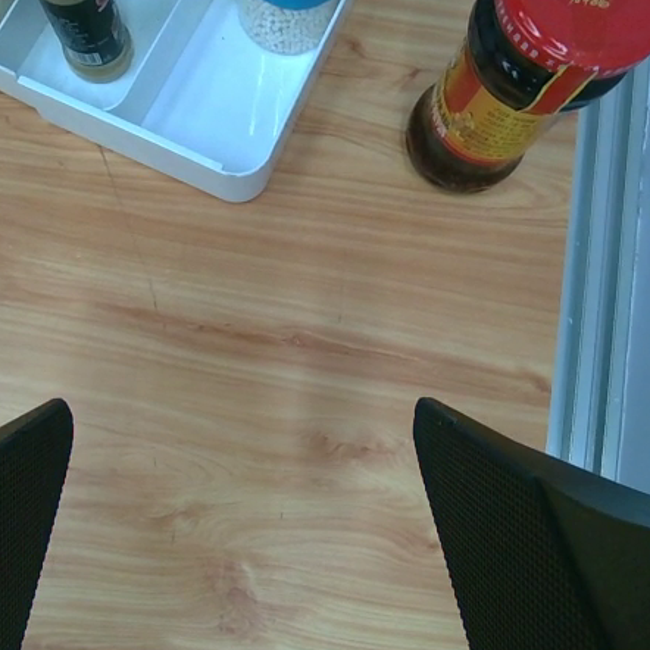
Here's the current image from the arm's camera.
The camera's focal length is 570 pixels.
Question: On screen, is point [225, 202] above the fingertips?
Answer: Yes

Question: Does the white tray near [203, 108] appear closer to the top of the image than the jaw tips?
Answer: Yes

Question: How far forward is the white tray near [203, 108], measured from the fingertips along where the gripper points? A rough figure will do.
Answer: About 24 cm

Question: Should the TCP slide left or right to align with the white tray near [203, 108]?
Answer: Left

